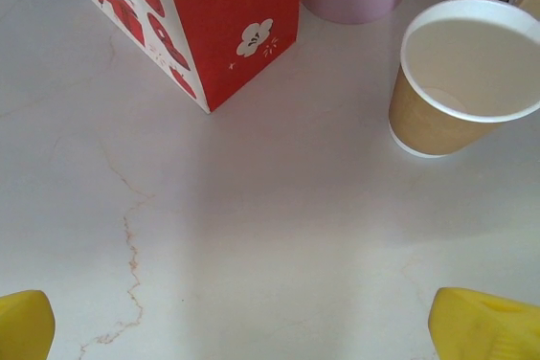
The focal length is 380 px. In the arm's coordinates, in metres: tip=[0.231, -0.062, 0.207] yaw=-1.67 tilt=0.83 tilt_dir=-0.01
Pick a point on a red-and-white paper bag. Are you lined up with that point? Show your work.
Red-and-white paper bag: pixel (205, 7)
Going straight down, the gripper lands at: (267, 316)
Gap right in the picture ≈ -0.026 m
Gap up in the picture ≈ 0.176 m
Picture right, in the arm's axes = (cos(yaw), sin(yaw)) = (cos(-1.67), sin(-1.67)) = (-0.099, -0.995)
Picture up, in the arm's axes = (-sin(yaw), cos(yaw)) = (0.995, -0.099)
Move = gap right × picture right + gap up × picture up = -0.026 × (-0.099, -0.995) + 0.176 × (0.995, -0.099) = (0.178, 0.008) m
Target = tip + move = (0.231, -0.062) + (0.178, 0.008) = (0.409, -0.054) m
Length of the move = √(0.178² + 0.008²) = 0.178 m
Lined up (within 0.02 m)? 0.178 ≥ 0.02, so no
